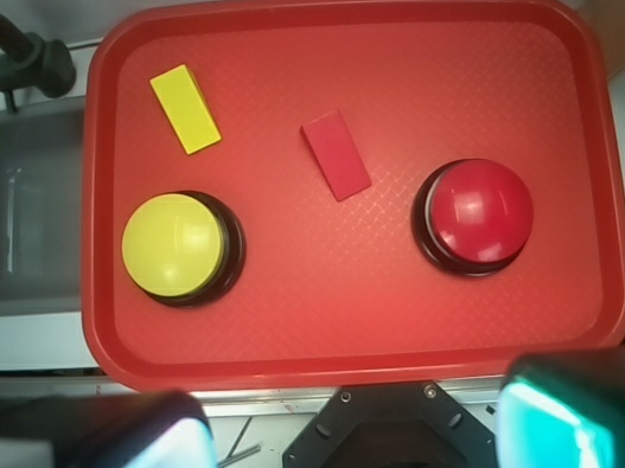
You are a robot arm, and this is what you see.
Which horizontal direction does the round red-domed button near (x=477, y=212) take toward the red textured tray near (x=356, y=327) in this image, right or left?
left
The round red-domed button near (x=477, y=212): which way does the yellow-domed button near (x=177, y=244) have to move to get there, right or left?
right
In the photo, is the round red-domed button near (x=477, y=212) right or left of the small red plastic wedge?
right
